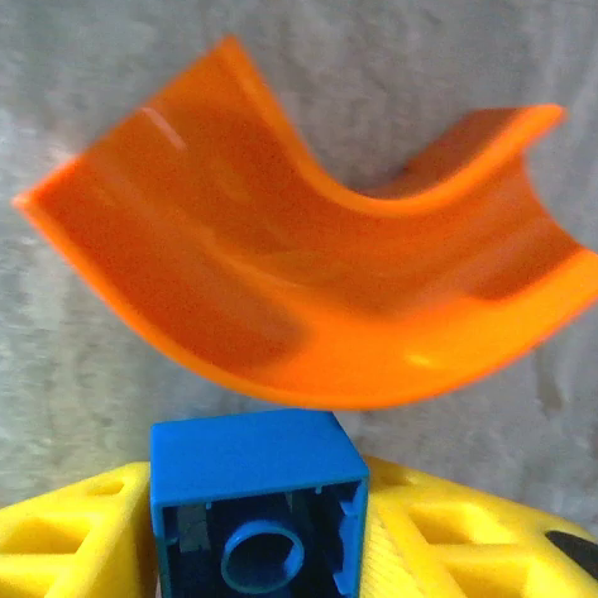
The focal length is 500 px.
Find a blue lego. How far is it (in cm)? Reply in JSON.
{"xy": [262, 500], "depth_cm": 7.8}
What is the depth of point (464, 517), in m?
0.071
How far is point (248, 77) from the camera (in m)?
0.071
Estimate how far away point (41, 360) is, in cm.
8.1
